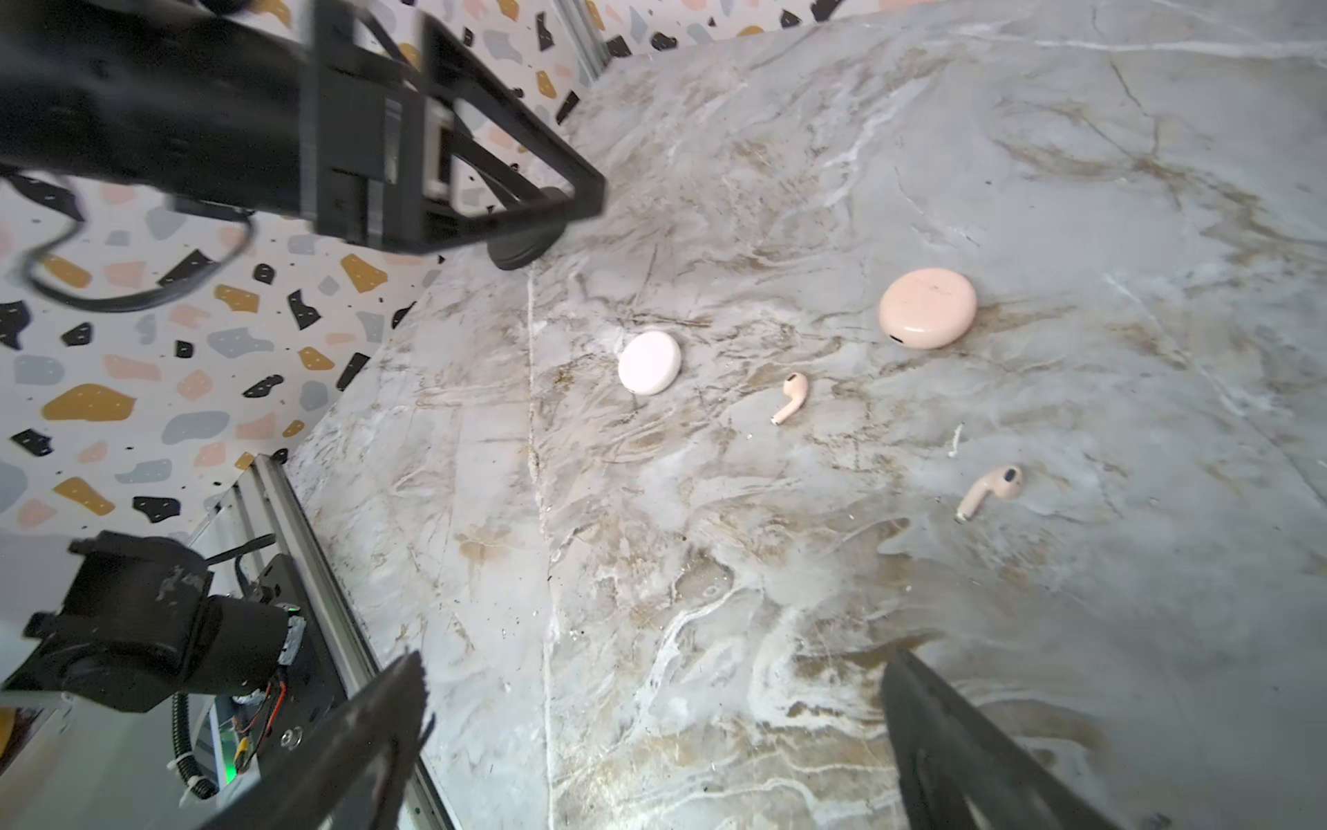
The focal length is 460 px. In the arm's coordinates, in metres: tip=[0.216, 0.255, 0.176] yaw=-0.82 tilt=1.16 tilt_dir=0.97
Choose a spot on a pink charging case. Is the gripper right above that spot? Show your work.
Pink charging case: at (928, 303)
Where the gripper would land: (806, 731)
Error right in the image ≈ 0.112 m
Error up in the image ≈ 0.186 m
Image right, in the arm's axes = (cos(yaw), sin(yaw)) = (cos(-0.82), sin(-0.82)) = (0.682, -0.731)
Image up, in the arm's axes = (-sin(yaw), cos(yaw)) = (0.731, 0.682)
Move = error right * image right + error up * image up = 0.112 * (0.682, -0.731) + 0.186 * (0.731, 0.682) = (0.212, 0.045) m
Target = tip + move = (0.216, 0.255) + (0.212, 0.045) = (0.428, 0.300) m
Distance to move = sqrt(0.212^2 + 0.045^2) = 0.217 m
Lined up (within 0.02 m)? 0.217 >= 0.02, so no
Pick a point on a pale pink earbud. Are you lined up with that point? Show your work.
Pale pink earbud: at (1002, 482)
Where the gripper would land: (806, 731)
Error right in the image ≈ 0.110 m
Error up in the image ≈ 0.084 m
Image right, in the arm's axes = (cos(yaw), sin(yaw)) = (cos(-0.82), sin(-0.82)) = (0.682, -0.731)
Image up, in the arm's axes = (-sin(yaw), cos(yaw)) = (0.731, 0.682)
Move = error right * image right + error up * image up = 0.110 * (0.682, -0.731) + 0.084 * (0.731, 0.682) = (0.136, -0.023) m
Target = tip + move = (0.216, 0.255) + (0.136, -0.023) = (0.352, 0.232) m
Distance to move = sqrt(0.136^2 + (-0.023)^2) = 0.138 m
Lined up (within 0.02 m)? 0.138 >= 0.02, so no
